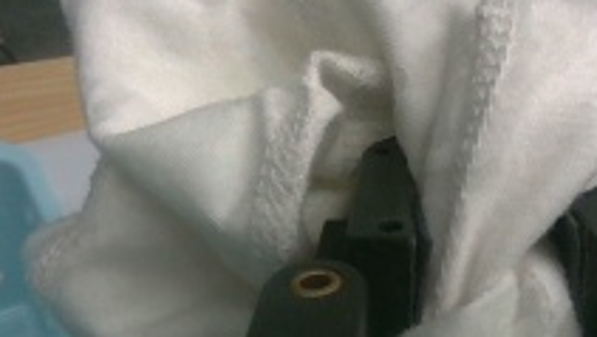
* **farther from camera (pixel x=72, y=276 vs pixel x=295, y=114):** Pixel x=72, y=276.
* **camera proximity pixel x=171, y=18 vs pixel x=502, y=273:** Pixel x=502, y=273.
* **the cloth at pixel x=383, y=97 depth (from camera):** 3.7 inches.
